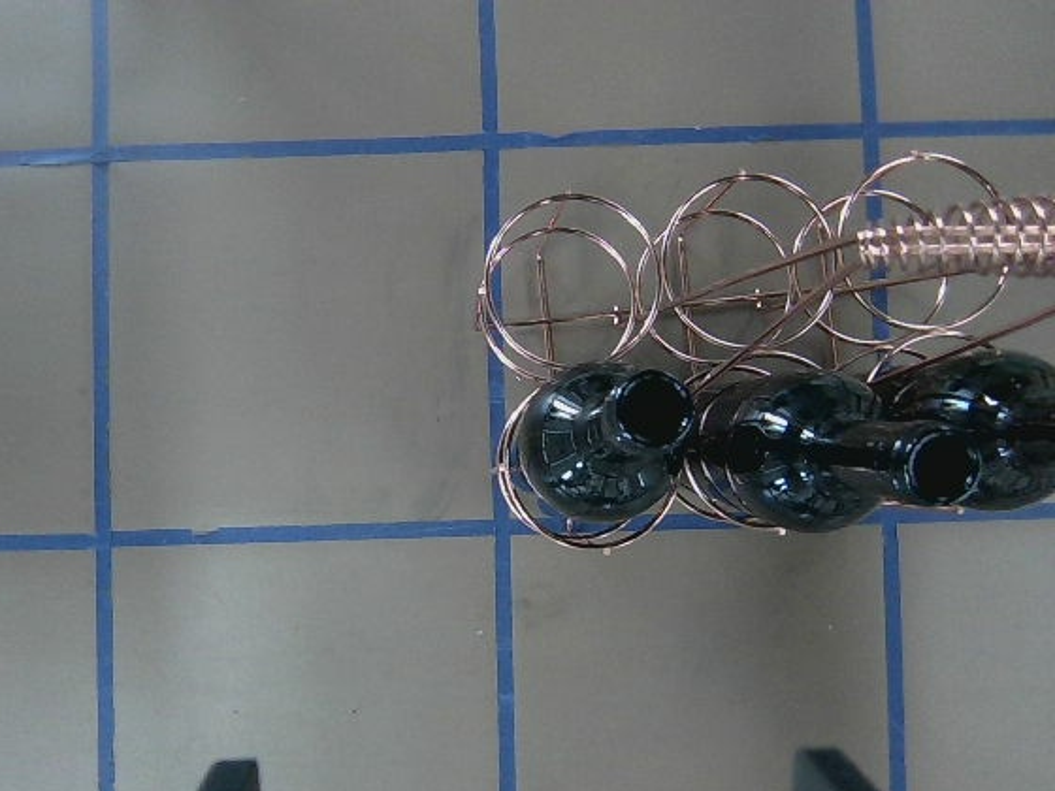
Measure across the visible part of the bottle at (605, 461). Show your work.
Physical size ≈ 7.0 cm
Opposite edges: (605, 364), (605, 520)
Apparent size = 520 - 364 = 156 px
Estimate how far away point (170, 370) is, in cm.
53.8
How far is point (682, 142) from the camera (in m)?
0.543
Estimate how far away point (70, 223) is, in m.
0.539
